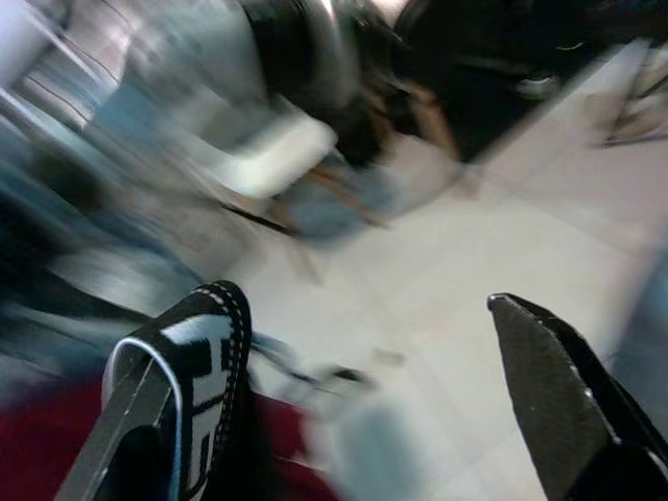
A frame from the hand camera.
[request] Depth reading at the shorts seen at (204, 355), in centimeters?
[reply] 7.5 centimetres
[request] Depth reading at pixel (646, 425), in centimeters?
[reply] 6.4 centimetres
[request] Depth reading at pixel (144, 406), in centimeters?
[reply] 6.6 centimetres
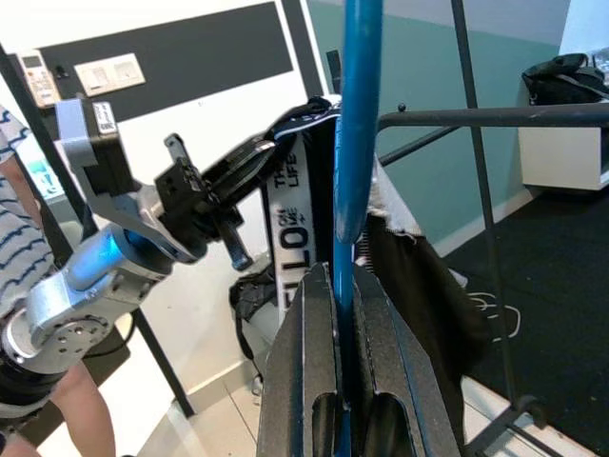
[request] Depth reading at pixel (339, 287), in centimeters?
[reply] 8.4 centimetres
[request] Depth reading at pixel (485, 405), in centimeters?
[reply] 97.6 centimetres
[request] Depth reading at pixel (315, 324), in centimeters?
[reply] 7.7 centimetres
